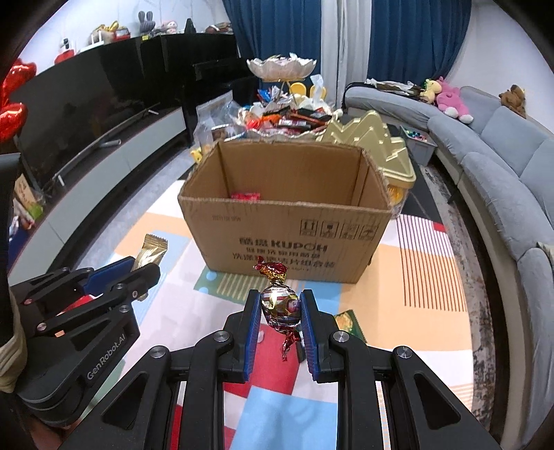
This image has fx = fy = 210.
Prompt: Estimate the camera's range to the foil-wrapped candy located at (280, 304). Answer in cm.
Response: Around 11.1 cm.

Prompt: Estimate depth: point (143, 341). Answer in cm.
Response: It's roughly 24.3 cm from the lens.

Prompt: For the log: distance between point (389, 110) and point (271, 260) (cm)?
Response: Around 179.5 cm, point to point.

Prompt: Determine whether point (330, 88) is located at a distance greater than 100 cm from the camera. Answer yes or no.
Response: Yes

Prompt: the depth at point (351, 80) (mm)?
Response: It's about 1864 mm away.

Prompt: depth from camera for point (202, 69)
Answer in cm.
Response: 119.1 cm, roughly.

